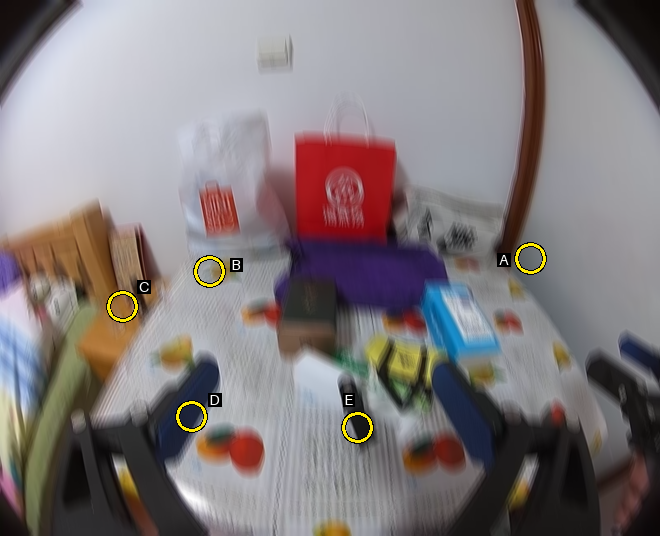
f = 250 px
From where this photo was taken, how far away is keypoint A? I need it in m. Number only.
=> 0.648
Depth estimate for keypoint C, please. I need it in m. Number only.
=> 0.646
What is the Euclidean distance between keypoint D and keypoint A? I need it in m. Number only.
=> 0.947
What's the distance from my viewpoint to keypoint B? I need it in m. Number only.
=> 0.534
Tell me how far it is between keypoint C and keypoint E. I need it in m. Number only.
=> 0.823
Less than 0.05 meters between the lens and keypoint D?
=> no
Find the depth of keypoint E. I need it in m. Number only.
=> 0.257
